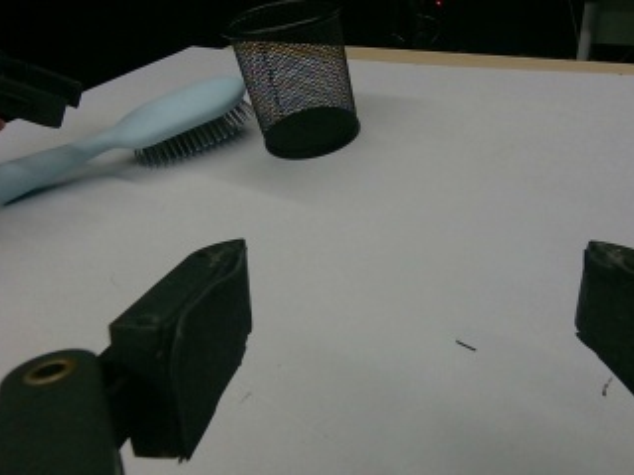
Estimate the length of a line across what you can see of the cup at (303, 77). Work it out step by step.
Actual size ≈ 7.7 cm
Opposite edges: (245, 87), (347, 70)
Size in pixels = sqrt((347 - 245)^2 + (87 - 70)^2) = 103 px
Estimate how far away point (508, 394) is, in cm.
17.3
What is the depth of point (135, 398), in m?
0.064
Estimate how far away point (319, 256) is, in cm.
25.3
